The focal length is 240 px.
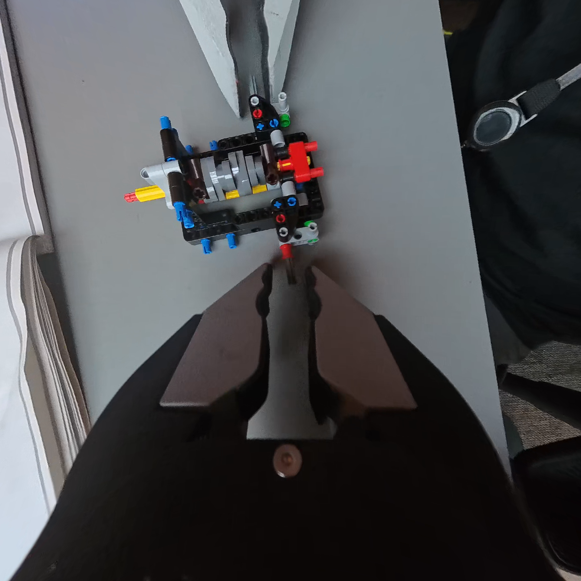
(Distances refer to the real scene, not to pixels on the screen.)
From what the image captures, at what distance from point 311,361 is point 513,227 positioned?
0.795 feet

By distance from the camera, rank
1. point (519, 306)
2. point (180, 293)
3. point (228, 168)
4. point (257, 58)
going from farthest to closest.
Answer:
point (519, 306), point (257, 58), point (180, 293), point (228, 168)

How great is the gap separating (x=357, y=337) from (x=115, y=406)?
0.241 ft

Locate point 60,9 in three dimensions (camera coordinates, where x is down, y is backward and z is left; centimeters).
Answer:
(-19.9, -17.3, 16.3)

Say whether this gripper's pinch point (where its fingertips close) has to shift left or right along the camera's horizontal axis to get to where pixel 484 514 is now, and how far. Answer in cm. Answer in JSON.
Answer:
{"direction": "right", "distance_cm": 3.7}

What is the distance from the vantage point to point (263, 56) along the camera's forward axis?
146 mm

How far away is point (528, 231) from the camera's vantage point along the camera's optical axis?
0.669 ft

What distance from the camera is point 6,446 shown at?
131mm

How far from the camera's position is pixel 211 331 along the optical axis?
8.7 centimetres

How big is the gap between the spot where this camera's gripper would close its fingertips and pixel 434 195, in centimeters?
11.0

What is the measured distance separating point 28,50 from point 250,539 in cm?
29.9

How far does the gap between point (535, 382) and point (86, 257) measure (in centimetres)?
52.6

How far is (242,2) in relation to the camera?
177 mm

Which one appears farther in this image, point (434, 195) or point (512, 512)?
point (434, 195)

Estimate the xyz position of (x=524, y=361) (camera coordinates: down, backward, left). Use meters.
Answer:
(0.246, -0.841, -0.809)

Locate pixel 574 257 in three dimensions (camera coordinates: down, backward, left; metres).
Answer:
(-0.026, -0.193, -0.225)

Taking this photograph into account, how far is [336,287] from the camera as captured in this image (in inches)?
4.37

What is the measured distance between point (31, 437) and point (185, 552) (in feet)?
0.49

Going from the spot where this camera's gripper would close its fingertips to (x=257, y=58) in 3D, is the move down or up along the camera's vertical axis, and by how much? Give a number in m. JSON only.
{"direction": "up", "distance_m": 0.149}

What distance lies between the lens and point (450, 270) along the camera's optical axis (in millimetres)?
158

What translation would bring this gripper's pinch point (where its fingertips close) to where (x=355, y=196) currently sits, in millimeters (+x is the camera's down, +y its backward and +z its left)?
(-48, -11, -43)

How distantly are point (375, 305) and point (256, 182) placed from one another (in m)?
0.10

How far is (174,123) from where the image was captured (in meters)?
0.17

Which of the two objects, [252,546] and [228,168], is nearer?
[252,546]

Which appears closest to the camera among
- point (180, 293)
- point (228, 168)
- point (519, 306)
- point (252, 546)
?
point (252, 546)

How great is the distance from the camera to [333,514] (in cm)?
4.3
